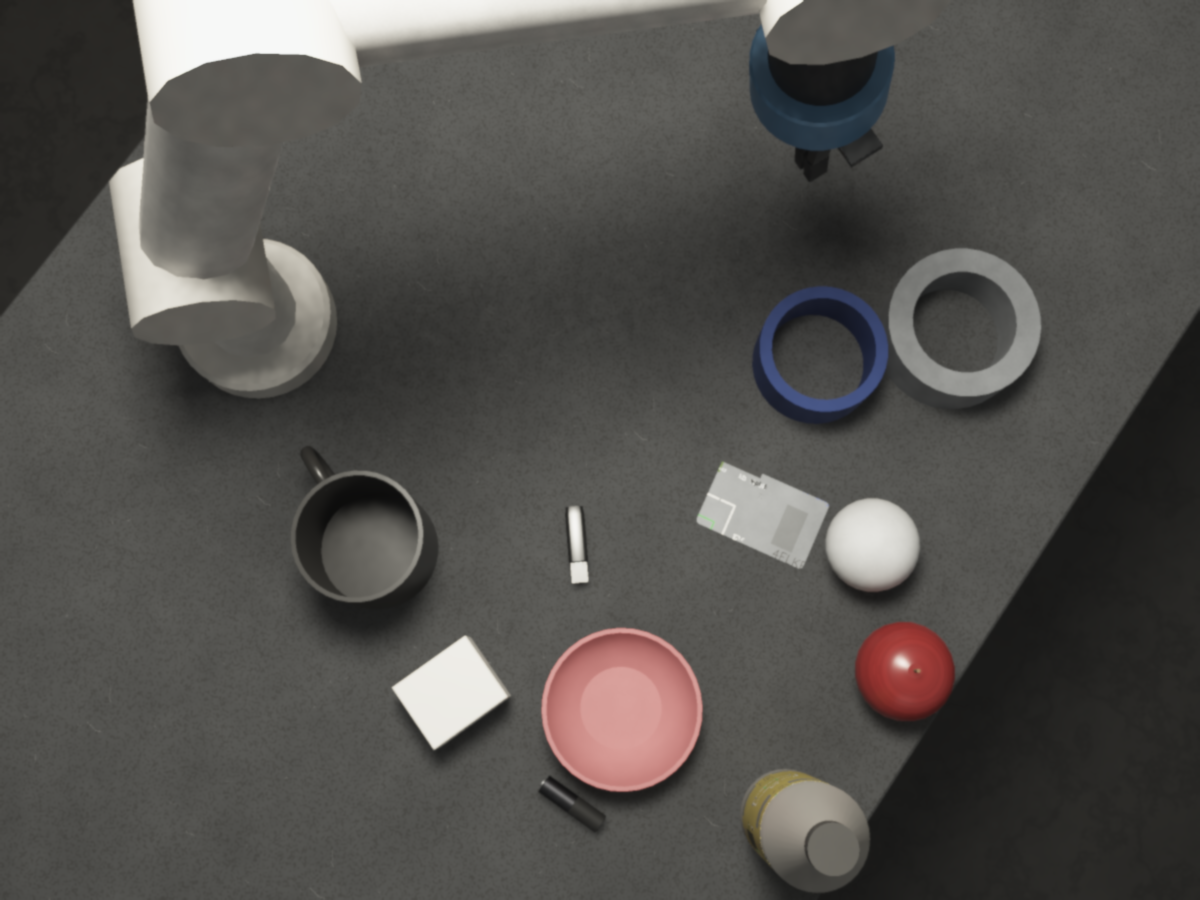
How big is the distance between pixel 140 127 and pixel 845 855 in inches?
56.57

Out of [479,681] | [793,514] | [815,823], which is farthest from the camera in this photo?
[793,514]

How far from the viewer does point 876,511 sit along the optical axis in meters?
0.965

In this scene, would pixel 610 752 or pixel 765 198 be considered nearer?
pixel 610 752

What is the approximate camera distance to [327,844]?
983 mm

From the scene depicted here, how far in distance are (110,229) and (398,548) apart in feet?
1.101

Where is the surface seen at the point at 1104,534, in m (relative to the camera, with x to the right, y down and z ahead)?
(0.640, 0.107, 1.742)

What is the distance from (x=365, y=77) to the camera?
42.48 inches

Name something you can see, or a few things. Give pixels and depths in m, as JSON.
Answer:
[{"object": "bottle", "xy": [805, 830], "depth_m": 0.819}]

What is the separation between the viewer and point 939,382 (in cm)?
99.2

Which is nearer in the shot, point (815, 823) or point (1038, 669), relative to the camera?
point (815, 823)

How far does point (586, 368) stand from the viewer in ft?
3.417

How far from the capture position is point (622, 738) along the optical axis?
3.255 feet

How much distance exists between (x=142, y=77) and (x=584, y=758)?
1270mm

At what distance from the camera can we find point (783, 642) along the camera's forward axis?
3.308ft

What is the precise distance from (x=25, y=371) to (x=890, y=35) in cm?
70.0

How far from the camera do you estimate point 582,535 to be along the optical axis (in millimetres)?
1006

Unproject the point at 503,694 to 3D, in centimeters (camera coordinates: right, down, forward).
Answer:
(-6.7, 17.0, 95.7)
